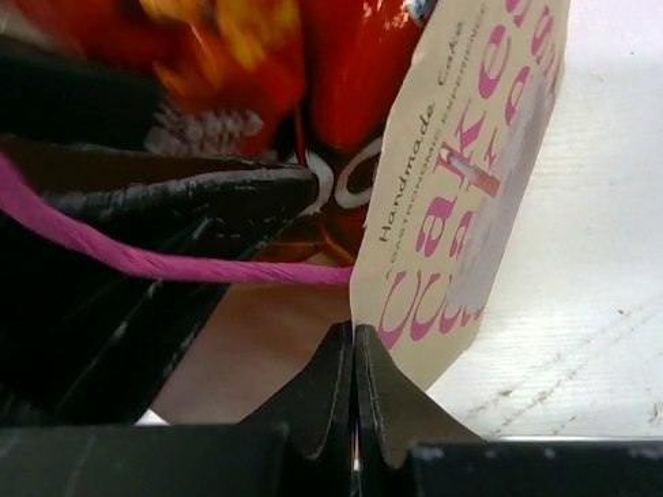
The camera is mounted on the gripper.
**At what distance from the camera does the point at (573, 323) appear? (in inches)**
14.2

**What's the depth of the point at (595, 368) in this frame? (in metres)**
0.357

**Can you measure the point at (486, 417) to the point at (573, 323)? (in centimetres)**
9.0

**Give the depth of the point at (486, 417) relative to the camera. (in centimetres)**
37.2

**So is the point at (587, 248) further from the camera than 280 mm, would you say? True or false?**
True.

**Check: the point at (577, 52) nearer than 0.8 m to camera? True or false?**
True.

